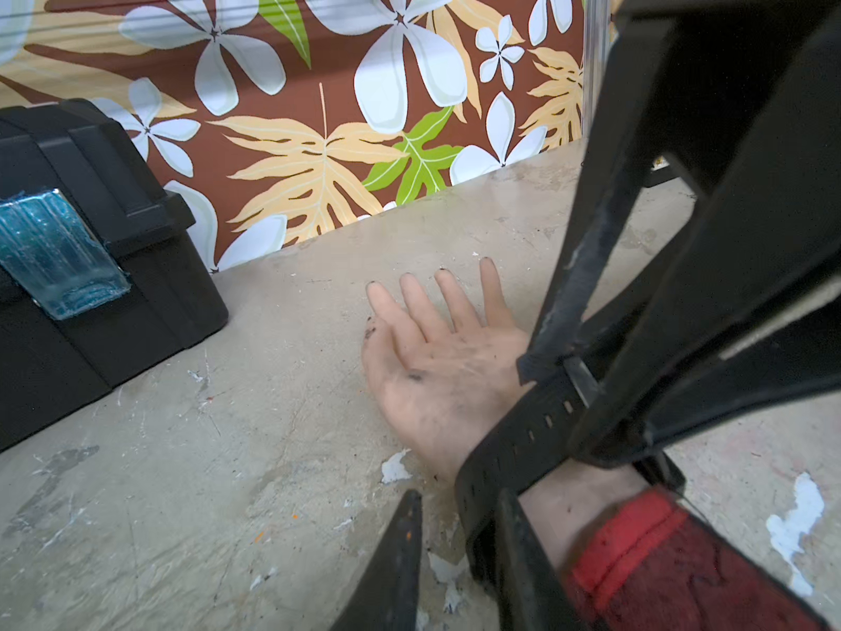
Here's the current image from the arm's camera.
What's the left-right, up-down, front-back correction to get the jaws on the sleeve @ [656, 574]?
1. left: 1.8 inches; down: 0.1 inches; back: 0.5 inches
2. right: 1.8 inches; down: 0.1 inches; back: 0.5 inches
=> 2
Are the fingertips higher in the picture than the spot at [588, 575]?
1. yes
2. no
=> 1
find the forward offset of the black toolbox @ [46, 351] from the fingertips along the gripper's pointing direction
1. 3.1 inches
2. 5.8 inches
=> 2
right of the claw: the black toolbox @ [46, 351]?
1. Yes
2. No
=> 2
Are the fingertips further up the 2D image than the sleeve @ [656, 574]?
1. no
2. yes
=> 2
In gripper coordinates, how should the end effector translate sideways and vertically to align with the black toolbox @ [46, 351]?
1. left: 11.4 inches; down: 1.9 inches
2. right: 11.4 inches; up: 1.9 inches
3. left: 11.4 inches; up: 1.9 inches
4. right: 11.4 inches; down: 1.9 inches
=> 1
